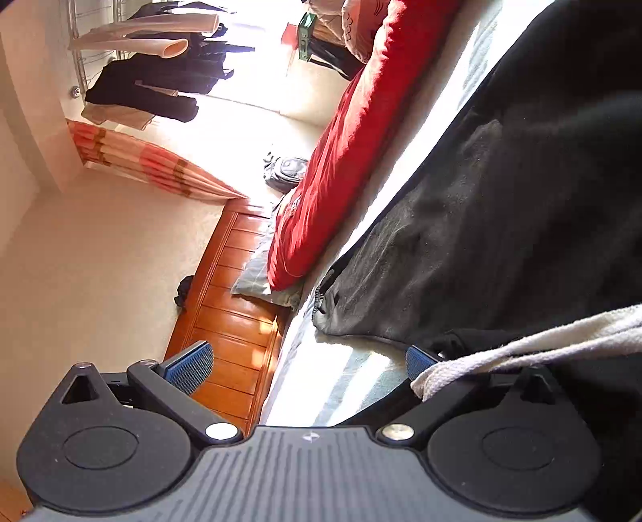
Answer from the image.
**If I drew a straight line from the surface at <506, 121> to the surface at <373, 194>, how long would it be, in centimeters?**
40.9cm

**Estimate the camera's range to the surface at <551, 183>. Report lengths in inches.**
5.5in

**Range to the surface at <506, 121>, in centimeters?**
19.1cm

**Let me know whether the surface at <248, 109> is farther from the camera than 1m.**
yes

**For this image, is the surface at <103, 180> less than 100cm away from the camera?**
no

